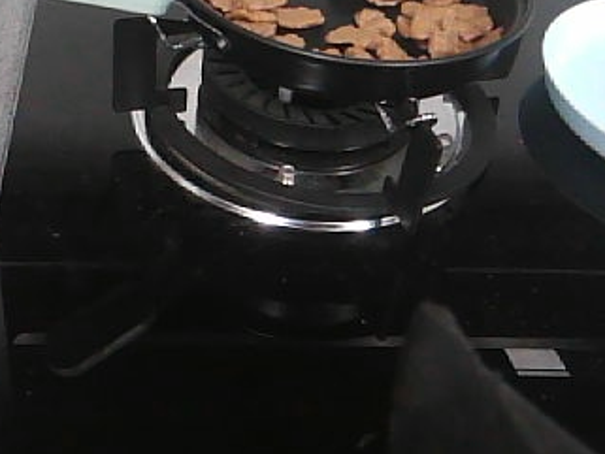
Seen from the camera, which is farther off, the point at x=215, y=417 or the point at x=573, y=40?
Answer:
The point at x=573, y=40
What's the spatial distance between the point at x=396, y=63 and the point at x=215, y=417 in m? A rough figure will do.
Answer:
0.15m
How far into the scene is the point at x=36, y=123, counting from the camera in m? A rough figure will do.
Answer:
0.45m
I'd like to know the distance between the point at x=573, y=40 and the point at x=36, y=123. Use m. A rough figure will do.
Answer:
0.30m
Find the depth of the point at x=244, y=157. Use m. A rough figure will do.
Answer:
0.43m
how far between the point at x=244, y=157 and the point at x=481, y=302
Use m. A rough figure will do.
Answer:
0.12m
